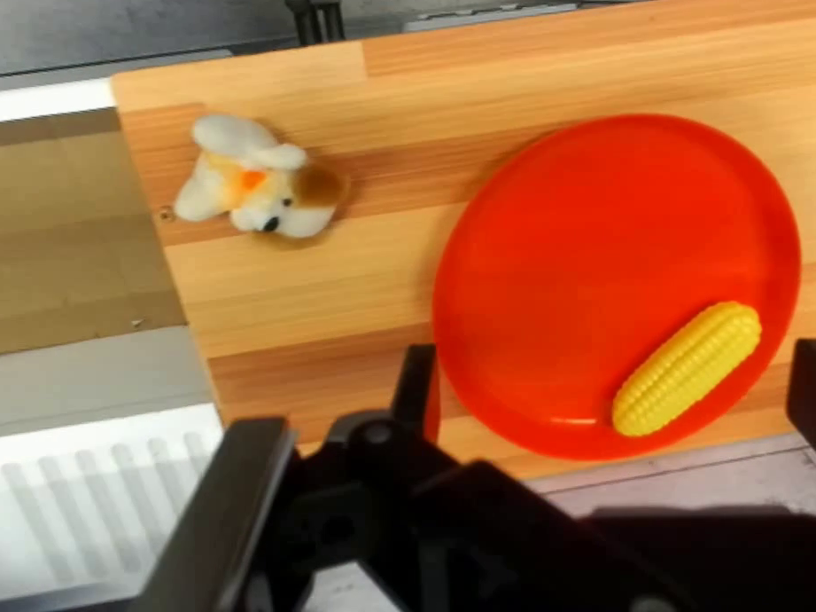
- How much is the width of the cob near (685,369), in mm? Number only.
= 38
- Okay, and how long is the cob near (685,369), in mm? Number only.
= 97
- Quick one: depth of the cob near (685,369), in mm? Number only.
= 340
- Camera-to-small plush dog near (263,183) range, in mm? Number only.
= 265
